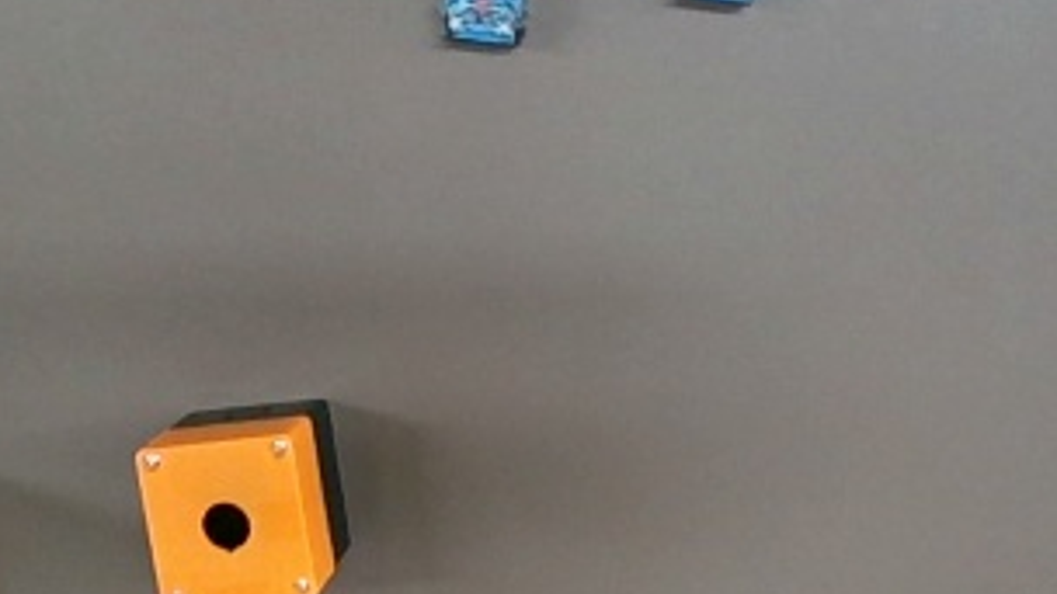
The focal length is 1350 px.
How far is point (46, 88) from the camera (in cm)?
64.1
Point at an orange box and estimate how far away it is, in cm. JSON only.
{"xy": [245, 501], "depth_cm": 60.0}
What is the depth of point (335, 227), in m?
0.645
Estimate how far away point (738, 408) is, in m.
0.649
